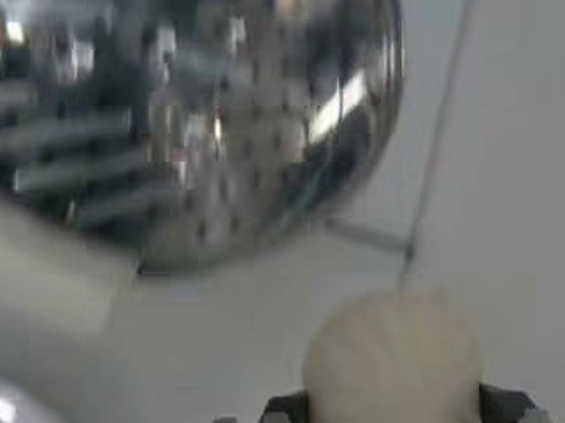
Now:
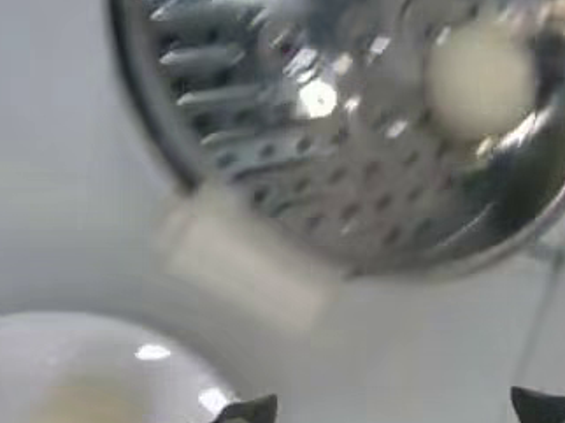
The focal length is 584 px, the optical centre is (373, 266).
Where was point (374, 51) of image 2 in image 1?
[163, 48]
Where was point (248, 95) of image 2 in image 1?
[18, 97]
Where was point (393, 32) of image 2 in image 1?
[183, 29]
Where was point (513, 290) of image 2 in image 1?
[367, 287]
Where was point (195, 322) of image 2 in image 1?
[16, 351]
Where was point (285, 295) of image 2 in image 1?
[64, 296]
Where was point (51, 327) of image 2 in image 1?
out of view
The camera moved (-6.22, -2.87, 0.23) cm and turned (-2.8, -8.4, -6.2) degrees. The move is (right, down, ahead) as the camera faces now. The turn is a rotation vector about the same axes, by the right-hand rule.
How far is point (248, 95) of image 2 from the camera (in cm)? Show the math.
Match in image 1: (18, 97)
Lens distortion: small
Without the rotation = (18, 97) rotated by (2.8, 8.4, 6.2) degrees = (142, 48)
Disparity in x = 142 - 248 = -106 px
Pixels from centre = 142 - 373 = -231 px
Depth = (focal length * move right - pixels from centre * move ahead) / disparity = (584 * (-6.22) - (-231) * 0.23) / (-106) = (-3632.48 - (-53.13)) / (-106) = -3579.35 / (-106) = 33.8 cm
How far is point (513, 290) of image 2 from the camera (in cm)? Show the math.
Match in image 1: (367, 287)
Lens distortion: small
Without the rotation = (367, 287) rotated by (2.8, 8.4, 6.2) degrees = (452, 262)
Disparity in x = 452 - 513 = -61 px
Pixels from centre = 452 - 373 = 79 px
Depth = (focal length * move right - pixels from centre * move ahead) / disparity = (584 * (-6.22) - 79 * 0.23) / (-61) = (-3632.48 - 18.17) / (-61) = -3650.65 / (-61) = 59.8 cm
